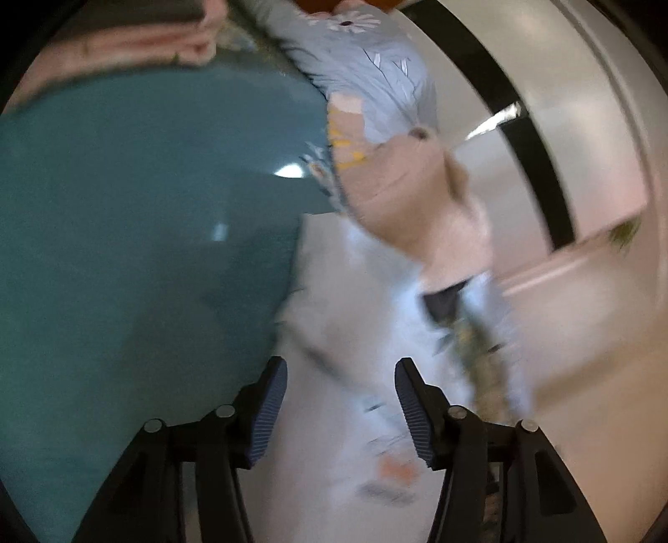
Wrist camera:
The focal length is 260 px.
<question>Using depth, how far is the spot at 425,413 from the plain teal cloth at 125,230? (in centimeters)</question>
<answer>17.7 centimetres.</answer>
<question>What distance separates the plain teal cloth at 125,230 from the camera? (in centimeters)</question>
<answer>10.8 centimetres.</answer>
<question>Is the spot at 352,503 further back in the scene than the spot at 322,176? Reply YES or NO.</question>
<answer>NO.</answer>
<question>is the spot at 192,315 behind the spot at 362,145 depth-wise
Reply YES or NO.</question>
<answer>NO.</answer>
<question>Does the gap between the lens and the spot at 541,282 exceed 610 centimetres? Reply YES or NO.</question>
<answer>NO.</answer>
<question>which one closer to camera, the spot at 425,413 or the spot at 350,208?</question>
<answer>The spot at 425,413.</answer>
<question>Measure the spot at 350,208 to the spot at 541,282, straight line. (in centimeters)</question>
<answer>333.6 centimetres.</answer>
